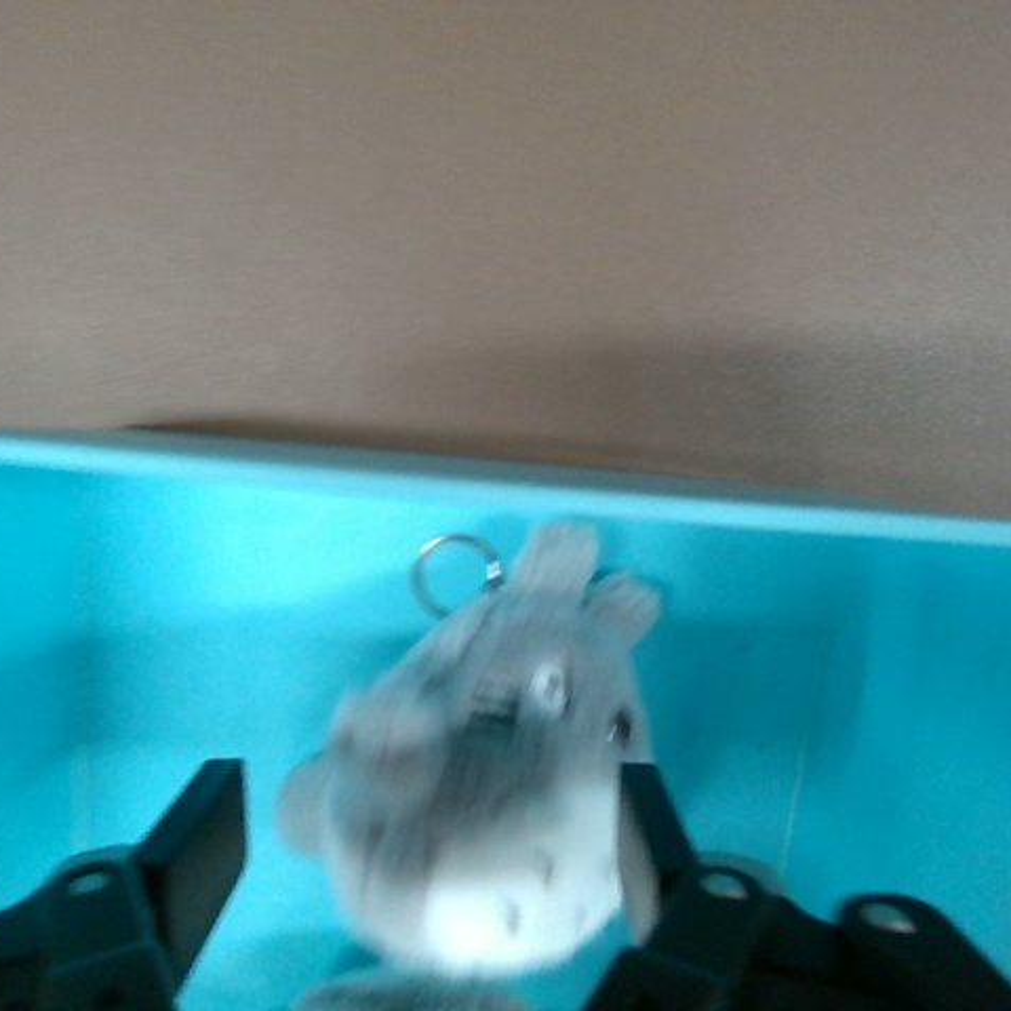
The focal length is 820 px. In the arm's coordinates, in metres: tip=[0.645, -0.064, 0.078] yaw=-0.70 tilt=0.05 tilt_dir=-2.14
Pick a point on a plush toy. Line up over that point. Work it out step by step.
Plush toy: pixel (496, 824)
Where the gripper would land: (429, 823)
Error right in the image: about 0.013 m
Error up in the image: about 0.003 m
Image right, in the arm's axes = (cos(yaw), sin(yaw)) = (cos(-0.70), sin(-0.70)) = (0.765, -0.644)
Image up, in the arm's axes = (-sin(yaw), cos(yaw)) = (0.644, 0.765)
Move = error right * image right + error up * image up = 0.013 * (0.765, -0.644) + 0.003 * (0.644, 0.765) = (0.012, -0.006) m
Goal = tip + move = (0.645, -0.064) + (0.012, -0.006) = (0.657, -0.070) m
Distance to move = sqrt(0.012^2 + (-0.006)^2) = 0.013 m
Lined up before the move (within 0.02 m)? 0.013 < 0.02, so yes
